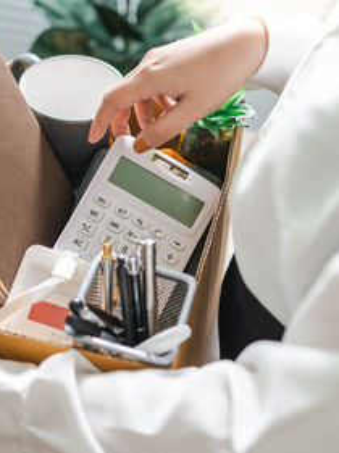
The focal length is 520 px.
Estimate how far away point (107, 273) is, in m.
0.49
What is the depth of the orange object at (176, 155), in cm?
68.0
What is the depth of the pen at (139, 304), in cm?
49.0
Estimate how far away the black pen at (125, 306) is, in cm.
48.6
